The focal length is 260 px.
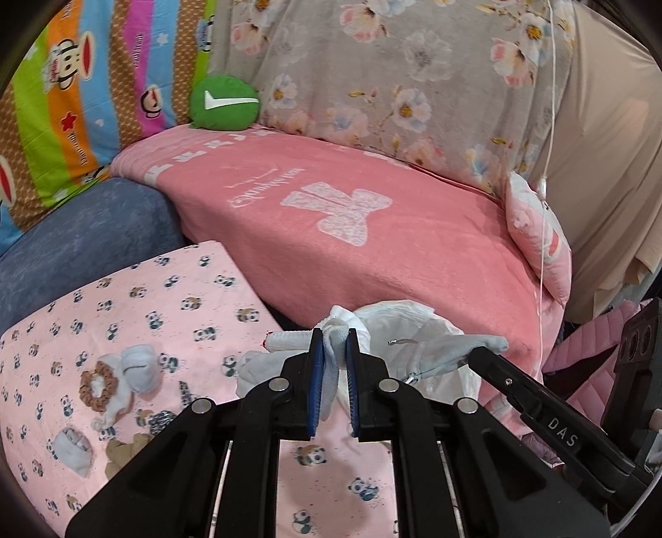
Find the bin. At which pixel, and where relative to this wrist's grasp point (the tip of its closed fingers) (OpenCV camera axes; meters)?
(413, 314), offset (0.138, 0.043, 0.309)

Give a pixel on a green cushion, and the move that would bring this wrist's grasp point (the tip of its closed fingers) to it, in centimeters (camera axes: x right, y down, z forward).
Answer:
[225,103], offset (-50.7, -79.9, 76.6)

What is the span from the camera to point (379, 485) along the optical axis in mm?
223

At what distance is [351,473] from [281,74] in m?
1.284

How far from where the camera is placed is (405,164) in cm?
96.3

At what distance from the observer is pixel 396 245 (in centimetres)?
52.5

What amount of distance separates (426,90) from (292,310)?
0.870 metres

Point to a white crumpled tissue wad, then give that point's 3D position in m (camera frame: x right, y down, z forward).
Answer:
(335, 331), at (-0.001, 0.031, 0.132)

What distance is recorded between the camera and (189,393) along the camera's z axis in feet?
0.862

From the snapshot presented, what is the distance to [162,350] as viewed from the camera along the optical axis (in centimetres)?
29.2

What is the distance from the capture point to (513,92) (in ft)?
1.860

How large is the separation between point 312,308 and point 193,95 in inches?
43.86

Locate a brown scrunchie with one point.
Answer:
(97, 387)

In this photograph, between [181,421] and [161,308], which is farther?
[161,308]

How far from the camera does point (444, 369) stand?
17.5cm

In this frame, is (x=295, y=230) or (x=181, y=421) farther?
(x=295, y=230)

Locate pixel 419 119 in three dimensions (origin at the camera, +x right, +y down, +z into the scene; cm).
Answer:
(31.0, -57.1, 80.3)

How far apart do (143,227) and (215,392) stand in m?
0.573

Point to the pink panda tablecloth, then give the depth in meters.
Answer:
(145,298), 0.344 meters

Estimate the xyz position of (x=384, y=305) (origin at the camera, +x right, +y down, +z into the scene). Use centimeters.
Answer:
(8.1, 5.7, 42.5)

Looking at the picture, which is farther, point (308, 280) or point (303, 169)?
point (303, 169)

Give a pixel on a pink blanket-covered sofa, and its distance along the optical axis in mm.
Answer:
(372,215), 593 mm

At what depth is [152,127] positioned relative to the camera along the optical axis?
72.6 cm
